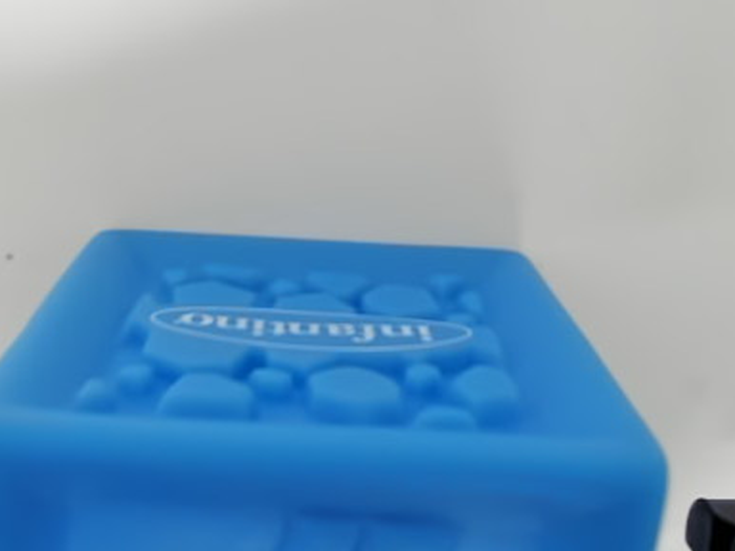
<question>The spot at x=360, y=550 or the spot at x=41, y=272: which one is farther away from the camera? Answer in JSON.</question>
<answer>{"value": "spot at x=41, y=272"}</answer>
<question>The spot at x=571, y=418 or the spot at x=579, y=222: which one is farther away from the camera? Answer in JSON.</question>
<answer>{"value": "spot at x=579, y=222"}</answer>
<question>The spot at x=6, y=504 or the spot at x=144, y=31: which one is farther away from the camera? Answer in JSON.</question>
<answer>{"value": "spot at x=144, y=31"}</answer>
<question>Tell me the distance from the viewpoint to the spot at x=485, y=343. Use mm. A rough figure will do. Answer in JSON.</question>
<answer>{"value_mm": 93}</answer>
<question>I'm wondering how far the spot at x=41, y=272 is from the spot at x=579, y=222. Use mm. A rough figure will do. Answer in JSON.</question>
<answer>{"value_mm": 67}</answer>
